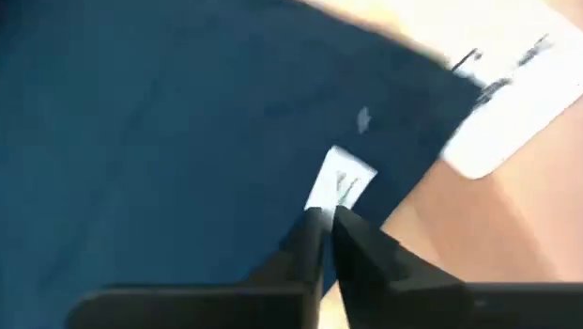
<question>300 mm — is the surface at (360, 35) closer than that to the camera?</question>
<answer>yes</answer>
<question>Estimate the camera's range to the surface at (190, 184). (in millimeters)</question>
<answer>I'd estimate 144 mm.</answer>
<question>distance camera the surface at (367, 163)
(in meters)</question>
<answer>Depth: 0.113 m.</answer>
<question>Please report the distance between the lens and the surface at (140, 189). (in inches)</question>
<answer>6.1 in.</answer>
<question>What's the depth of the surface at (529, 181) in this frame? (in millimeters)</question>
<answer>About 94 mm.</answer>
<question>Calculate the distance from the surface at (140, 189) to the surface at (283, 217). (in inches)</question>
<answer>About 3.1 in, straight-line.</answer>
